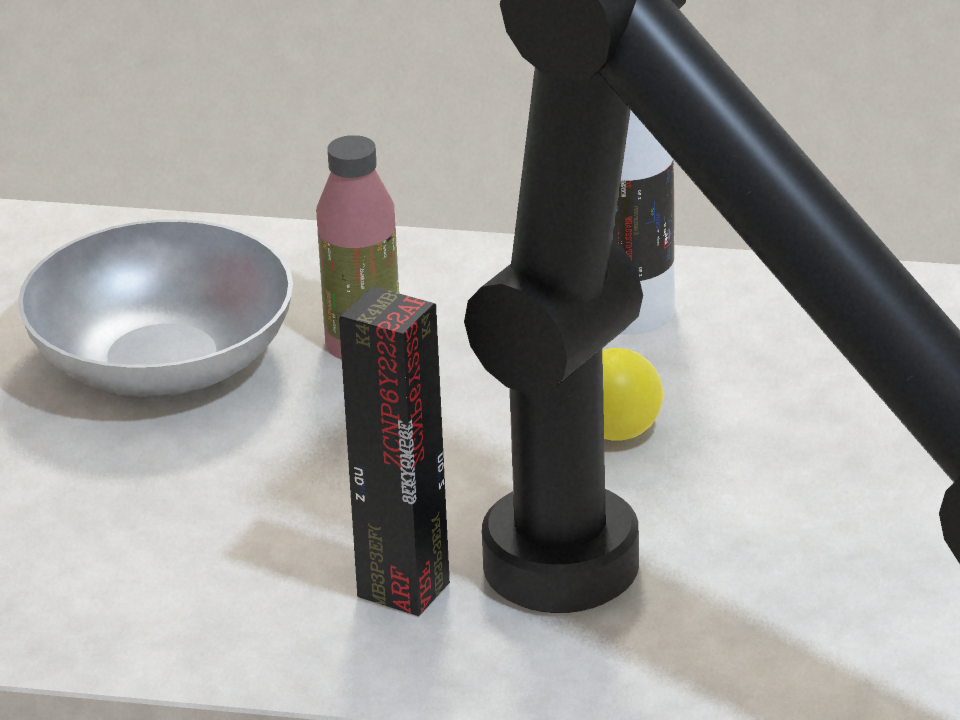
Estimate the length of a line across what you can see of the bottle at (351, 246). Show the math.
True span ≈ 4.8 cm
Endpoints: (319, 249), (396, 244)
Span in pixels = √((396 − 319)² + (249 − 244)²) = 77 px
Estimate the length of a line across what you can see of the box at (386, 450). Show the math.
True span ≈ 5.4 cm
Endpoints: (348, 453), (442, 448)
Span in pixels = √((442 − 348)² + (453 − 448)²) = 94 px
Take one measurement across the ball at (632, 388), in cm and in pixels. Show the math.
True span ≈ 5.2 cm
Endpoints: (632, 351), (633, 437)
Span in pixels = √((633 − 632)² + (437 − 351)²) = 86 px
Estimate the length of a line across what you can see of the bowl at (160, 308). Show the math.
True span ≈ 17.2 cm
Endpoints: (19, 308), (288, 308)
Span in pixels = 288 − 19 = 269 px
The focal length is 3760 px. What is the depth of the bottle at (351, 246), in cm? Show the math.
Depth = focal length × true span ÷ span in pixels = 3760 × 4.8 ÷ 77 = 234.4 cm
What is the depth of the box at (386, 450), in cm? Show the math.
Depth = focal length × true span ÷ span in pixels = 3760 × 5.4 ÷ 94 = 216.0 cm
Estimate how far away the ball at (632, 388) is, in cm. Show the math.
Depth = focal length × true span ÷ span in pixels = 3760 × 5.2 ÷ 86 = 227.3 cm
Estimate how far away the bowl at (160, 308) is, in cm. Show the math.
Depth = focal length × true span ÷ span in pixels = 3760 × 17.2 ÷ 269 = 240.4 cm
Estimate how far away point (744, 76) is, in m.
3.905
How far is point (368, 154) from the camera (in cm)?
232.6
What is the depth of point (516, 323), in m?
2.071
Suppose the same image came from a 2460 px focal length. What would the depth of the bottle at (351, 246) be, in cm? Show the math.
Depth = focal length × true span ÷ span in pixels = 2460 × 4.8 ÷ 77 = 153.4 cm
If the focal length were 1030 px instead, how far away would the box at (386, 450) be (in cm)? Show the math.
Depth = focal length × true span ÷ span in pixels = 1030 × 5.4 ÷ 94 = 59.2 cm
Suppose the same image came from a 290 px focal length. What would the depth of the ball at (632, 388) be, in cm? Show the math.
Depth = focal length × true span ÷ span in pixels = 290 × 5.2 ÷ 86 = 17.5 cm
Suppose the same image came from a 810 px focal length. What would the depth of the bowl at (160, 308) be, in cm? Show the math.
Depth = focal length × true span ÷ span in pixels = 810 × 17.2 ÷ 269 = 51.8 cm
